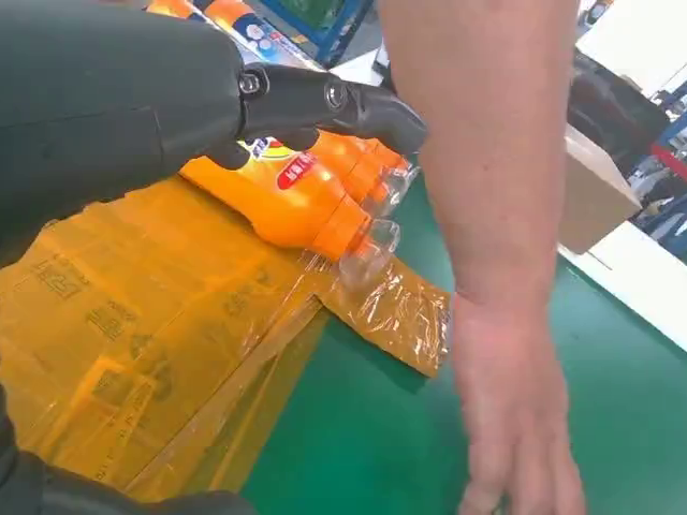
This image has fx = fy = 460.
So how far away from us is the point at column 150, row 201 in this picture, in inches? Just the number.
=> 13.6
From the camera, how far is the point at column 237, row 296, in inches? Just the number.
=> 13.1
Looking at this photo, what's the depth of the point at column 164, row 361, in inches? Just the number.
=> 10.5
